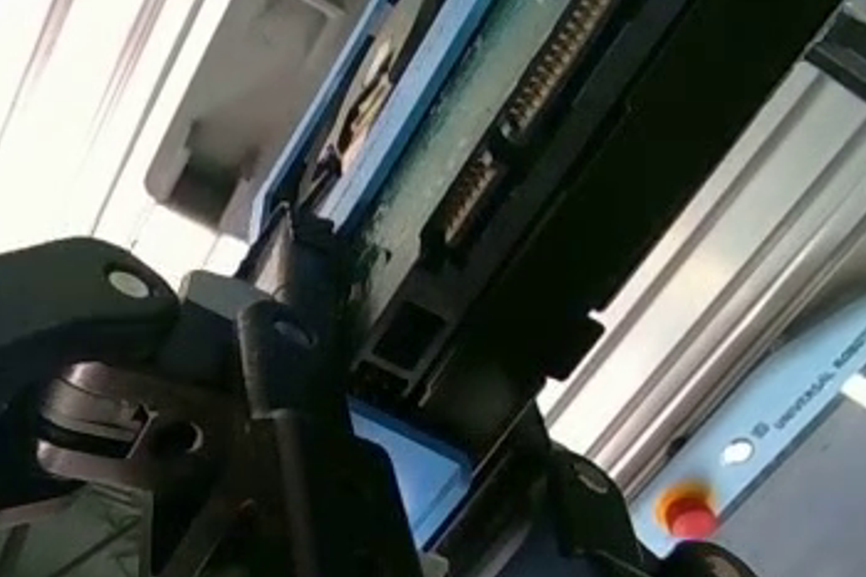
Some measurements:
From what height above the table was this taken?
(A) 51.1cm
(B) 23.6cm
(A) 51.1cm
